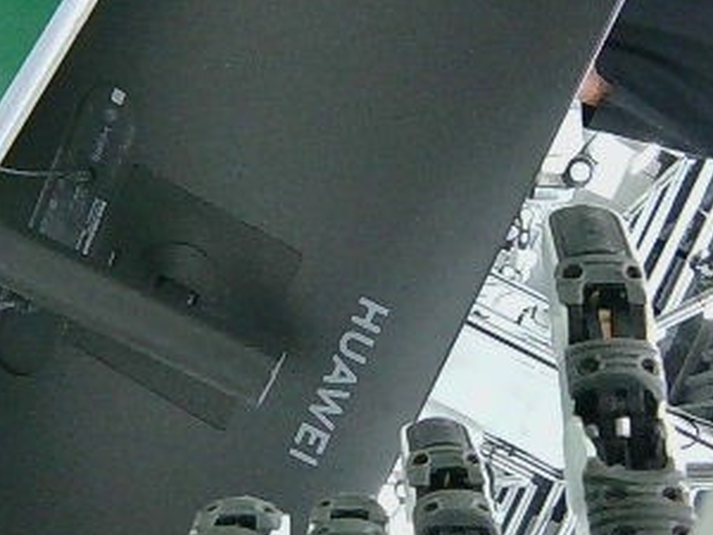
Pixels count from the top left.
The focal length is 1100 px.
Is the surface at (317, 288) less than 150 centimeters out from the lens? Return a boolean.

true

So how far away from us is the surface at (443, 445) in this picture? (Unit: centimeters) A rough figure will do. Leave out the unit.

24

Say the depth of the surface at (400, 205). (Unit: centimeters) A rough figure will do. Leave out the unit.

66

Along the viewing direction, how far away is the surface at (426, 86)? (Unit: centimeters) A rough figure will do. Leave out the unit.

65

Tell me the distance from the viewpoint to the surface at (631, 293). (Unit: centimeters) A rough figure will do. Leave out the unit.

21

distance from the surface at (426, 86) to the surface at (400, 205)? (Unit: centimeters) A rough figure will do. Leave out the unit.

7

